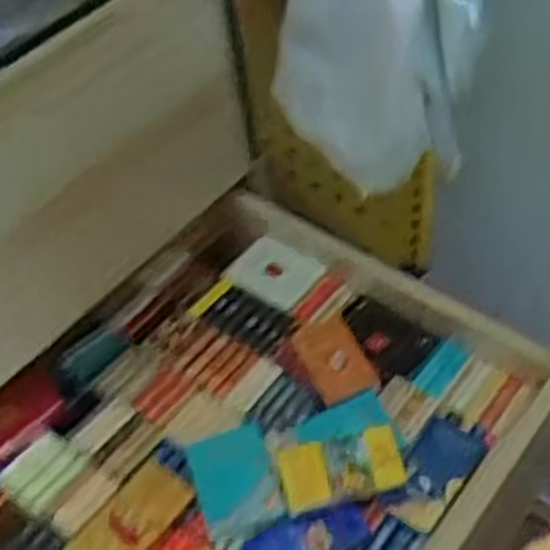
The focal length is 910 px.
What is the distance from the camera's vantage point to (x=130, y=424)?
0.870 metres

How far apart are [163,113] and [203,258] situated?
18.1cm

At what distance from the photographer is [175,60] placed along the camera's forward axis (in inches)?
32.71

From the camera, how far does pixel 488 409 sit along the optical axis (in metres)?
0.873

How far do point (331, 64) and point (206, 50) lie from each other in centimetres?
16.0

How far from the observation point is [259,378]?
900 millimetres

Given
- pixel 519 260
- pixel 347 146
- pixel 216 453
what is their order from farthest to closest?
pixel 519 260 → pixel 216 453 → pixel 347 146

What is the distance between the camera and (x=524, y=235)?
105.7 cm

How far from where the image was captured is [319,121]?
74.0 cm

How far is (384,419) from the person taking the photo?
0.840 meters

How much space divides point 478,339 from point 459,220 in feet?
0.793

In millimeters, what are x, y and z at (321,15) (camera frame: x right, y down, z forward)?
(38, -203, 711)

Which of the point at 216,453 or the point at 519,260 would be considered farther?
the point at 519,260

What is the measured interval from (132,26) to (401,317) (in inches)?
14.51

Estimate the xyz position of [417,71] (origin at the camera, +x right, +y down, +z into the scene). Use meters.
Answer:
(0.111, -0.157, 0.691)

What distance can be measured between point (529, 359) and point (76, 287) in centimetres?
43.8

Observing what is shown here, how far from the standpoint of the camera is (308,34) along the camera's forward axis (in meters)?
0.721

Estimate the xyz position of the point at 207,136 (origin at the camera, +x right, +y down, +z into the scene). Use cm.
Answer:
(-6.3, -13.7, 91.4)

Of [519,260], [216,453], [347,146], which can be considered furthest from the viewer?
[519,260]

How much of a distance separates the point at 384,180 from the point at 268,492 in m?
0.292

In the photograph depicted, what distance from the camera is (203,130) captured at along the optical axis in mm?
908
